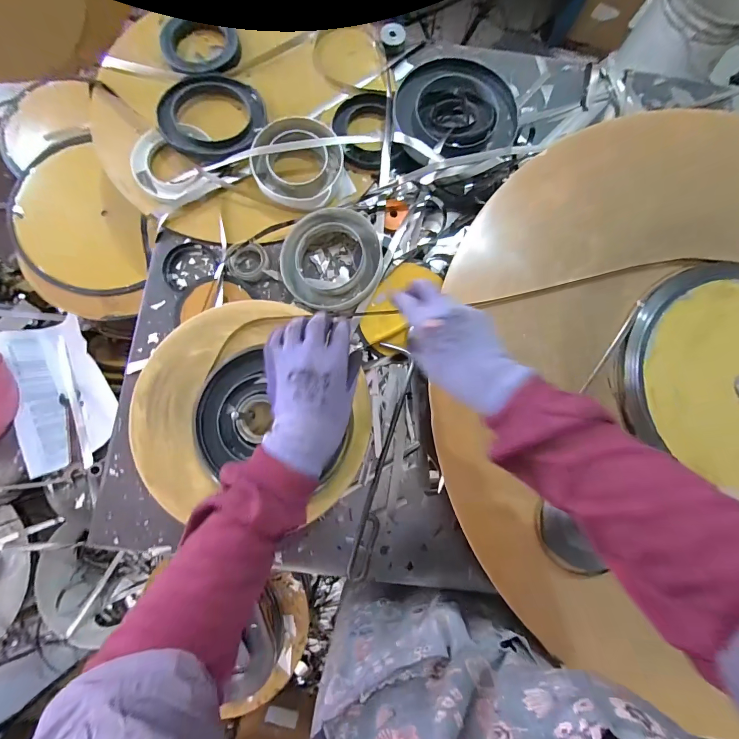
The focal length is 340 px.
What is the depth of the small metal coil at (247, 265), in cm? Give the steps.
Edge pixels: (225, 262), (270, 262)
True span ≈ 6.5 cm
Apparent span = 270 - 225 = 45 px
Distance = focal length * true span / apparent span = 340 * 6.5 / 45 = 49.1 cm
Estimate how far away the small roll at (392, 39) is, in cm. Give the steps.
Edge pixels: (392, 22), (392, 56)
True span ≈ 5.7 cm
Apparent span = 56 - 22 = 34 px
Distance = focal length * true span / apparent span = 340 * 5.7 / 34 = 57.0 cm
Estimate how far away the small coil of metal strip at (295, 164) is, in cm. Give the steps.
Edge pixels: (249, 164), (343, 164)
True span ≈ 14.3 cm
Apparent span = 343 - 249 = 94 px
Distance = focal length * true span / apparent span = 340 * 14.3 / 94 = 51.7 cm
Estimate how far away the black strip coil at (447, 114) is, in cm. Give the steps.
Edge pixels: (393, 108), (517, 108)
True span ≈ 19.2 cm
Apparent span = 517 - 393 = 124 px
Distance = focal length * true span / apparent span = 340 * 19.2 / 124 = 52.6 cm
